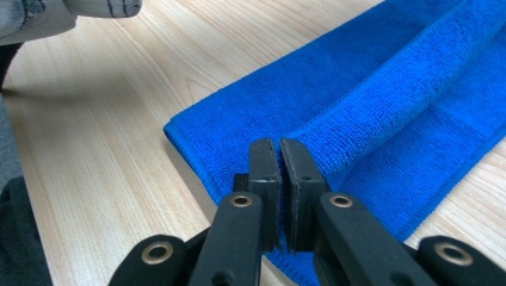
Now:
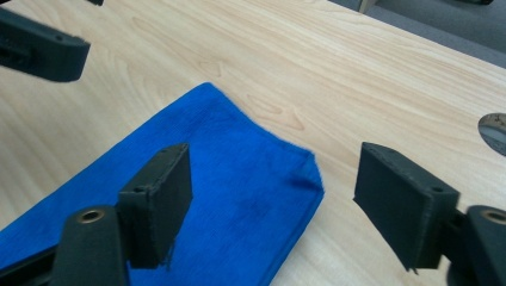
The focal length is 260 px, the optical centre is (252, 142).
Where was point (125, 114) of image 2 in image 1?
[356, 0]
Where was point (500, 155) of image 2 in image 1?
out of view
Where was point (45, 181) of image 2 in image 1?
[307, 33]
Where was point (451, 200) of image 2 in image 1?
on the gripper
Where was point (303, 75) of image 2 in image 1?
out of view
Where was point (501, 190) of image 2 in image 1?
out of view
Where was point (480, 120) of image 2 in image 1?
out of view
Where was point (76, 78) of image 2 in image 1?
moved
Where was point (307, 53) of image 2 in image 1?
out of view
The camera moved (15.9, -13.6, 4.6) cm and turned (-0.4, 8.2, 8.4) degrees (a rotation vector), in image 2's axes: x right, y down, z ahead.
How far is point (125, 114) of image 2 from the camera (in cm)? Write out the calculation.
Match in image 1: (356, 0)
Lens distortion: small
Corrected for the turn = (356, 0) rotated by (0.4, -8.2, -8.4) degrees = (295, -7)
Parallax in x = 295 − 125 = 170 px
Pixels from centre = 295 − 252 = 43 px
Depth = (focal length × move right − pixels from centre × move ahead) / parallax = (260 × 15.9 − 43 × 4.6) / 170 = (4134 − 197.8) / 170 = 3936.2 / 170 = 23.2 cm
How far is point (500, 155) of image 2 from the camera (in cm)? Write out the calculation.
Match in image 1: out of view, so can't triangulate
Estimated depth ≈ 20.1 cm
